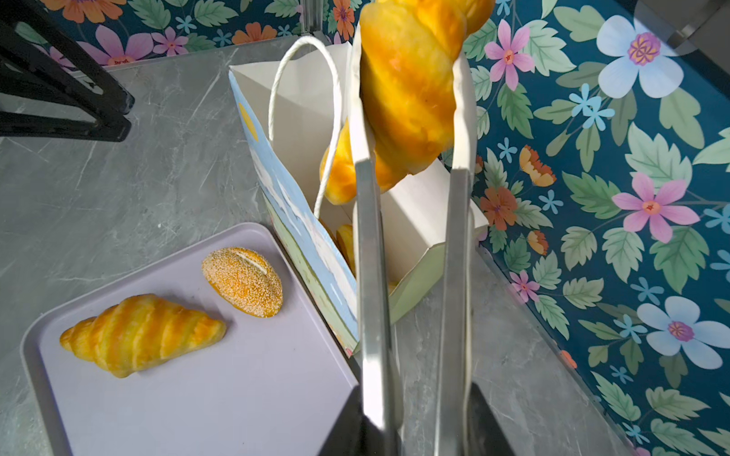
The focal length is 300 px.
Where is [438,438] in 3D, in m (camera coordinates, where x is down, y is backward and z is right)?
(0.047, -0.072, 0.018)

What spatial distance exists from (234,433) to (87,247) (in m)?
0.295

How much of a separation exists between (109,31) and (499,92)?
26.95 inches

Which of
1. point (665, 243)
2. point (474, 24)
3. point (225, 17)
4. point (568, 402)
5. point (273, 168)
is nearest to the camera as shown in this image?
point (474, 24)

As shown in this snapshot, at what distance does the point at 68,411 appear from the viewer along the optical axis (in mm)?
376

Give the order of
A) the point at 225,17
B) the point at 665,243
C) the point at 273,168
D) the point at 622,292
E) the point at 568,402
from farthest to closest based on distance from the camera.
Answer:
the point at 225,17, the point at 568,402, the point at 622,292, the point at 665,243, the point at 273,168

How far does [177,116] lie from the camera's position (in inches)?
22.22

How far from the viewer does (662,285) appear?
0.306 m

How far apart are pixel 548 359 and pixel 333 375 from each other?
1.099ft

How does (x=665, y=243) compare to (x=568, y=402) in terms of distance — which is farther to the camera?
(x=568, y=402)

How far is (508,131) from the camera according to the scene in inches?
16.15

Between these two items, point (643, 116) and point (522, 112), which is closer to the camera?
point (643, 116)

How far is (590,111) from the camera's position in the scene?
30.9 centimetres

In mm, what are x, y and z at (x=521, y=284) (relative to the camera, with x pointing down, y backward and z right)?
(93, -498, 275)

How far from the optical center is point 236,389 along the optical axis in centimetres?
39.6

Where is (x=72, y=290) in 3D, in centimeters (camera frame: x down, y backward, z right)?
(7.1, -43.1, -34.6)

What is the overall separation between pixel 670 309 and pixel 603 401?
218 millimetres

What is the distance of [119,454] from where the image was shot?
36.3 centimetres

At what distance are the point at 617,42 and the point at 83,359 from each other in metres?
0.629

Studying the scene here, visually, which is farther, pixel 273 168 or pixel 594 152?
pixel 594 152

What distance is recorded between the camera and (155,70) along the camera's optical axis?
60.3cm

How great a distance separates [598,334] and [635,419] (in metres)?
0.139

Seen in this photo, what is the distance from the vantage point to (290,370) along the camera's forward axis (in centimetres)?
40.9
